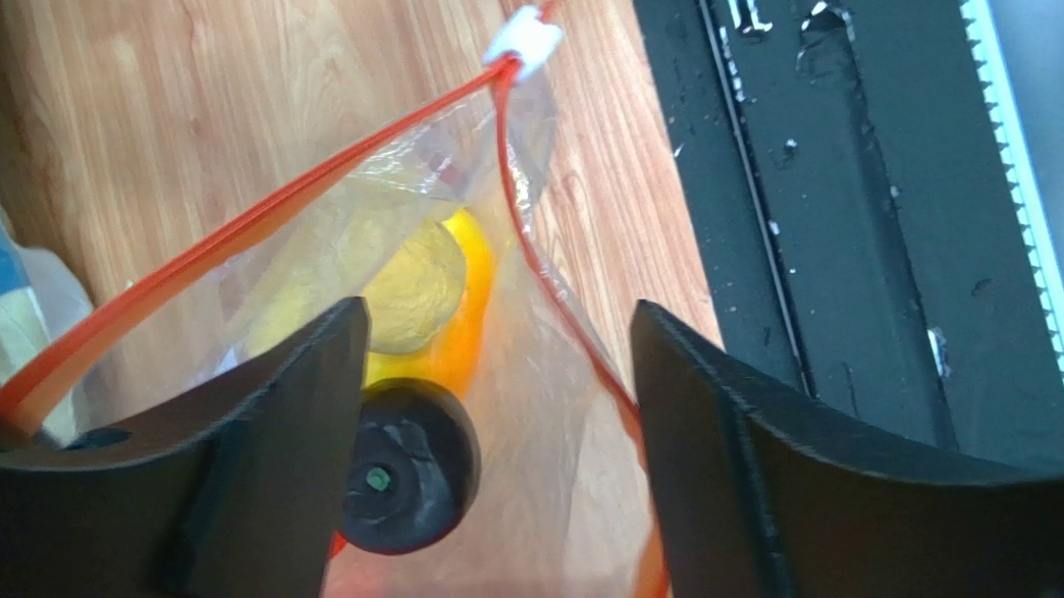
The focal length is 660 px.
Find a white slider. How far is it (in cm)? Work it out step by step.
Location: (524, 36)
Edge pixels: (500, 27), (546, 63)
Apparent size = √((546 − 500)² + (63 − 27)²) = 58 px
True size ≈ 3.2 cm
Distance from the camera = focal length × true size ÷ apparent size = 660 × 3.2 ÷ 58 = 36.4 cm
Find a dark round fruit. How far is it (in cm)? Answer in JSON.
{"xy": [406, 469], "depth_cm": 21.8}
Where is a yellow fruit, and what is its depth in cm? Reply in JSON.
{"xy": [417, 285], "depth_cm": 36.5}
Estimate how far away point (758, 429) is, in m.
0.080
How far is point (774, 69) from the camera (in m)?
0.346
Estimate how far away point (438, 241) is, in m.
0.364
